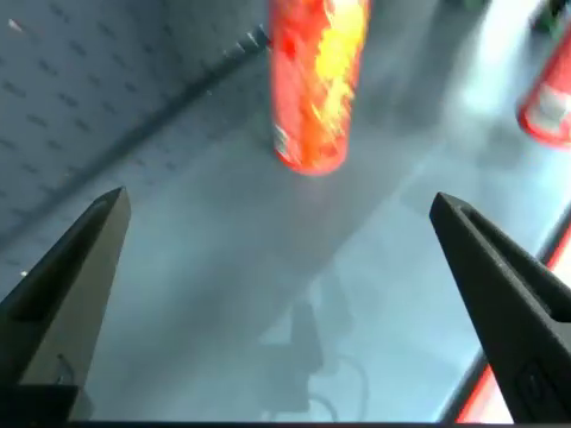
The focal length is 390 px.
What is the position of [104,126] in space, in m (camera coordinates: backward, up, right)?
(-0.276, 0.063, -0.133)

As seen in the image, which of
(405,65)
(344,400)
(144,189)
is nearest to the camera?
(344,400)

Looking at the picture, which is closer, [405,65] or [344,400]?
[344,400]

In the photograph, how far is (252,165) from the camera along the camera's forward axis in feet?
1.193

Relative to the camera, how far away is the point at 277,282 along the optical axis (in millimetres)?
299

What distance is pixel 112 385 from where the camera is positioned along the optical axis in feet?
0.838

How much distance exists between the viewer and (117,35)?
0.827ft

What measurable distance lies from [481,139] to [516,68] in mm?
121

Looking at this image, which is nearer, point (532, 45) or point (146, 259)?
point (146, 259)

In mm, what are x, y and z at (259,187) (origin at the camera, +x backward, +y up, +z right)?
(-350, 23, -25)

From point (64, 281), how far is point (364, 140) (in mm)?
330

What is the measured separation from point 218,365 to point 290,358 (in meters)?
0.050

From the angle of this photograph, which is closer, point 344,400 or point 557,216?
point 344,400

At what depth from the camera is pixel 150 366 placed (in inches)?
10.36

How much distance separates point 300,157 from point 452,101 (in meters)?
0.178

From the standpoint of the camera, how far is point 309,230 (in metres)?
0.325

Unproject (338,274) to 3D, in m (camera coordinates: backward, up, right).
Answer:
(-0.303, -0.046, 0.038)

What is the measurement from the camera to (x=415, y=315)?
0.286 metres

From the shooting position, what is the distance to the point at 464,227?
111 mm

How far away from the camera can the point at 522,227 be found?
12.85 inches

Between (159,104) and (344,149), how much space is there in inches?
6.49

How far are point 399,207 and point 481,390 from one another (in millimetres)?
144

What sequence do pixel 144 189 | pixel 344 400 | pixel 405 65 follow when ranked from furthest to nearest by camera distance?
pixel 405 65, pixel 144 189, pixel 344 400
